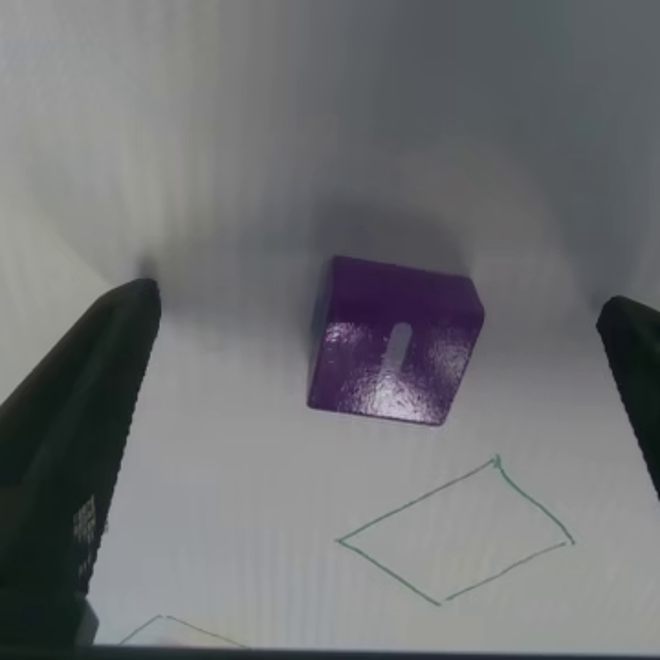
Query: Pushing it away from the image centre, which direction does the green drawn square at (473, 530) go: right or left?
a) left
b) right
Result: b
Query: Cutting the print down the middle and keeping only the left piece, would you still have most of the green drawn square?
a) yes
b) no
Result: b
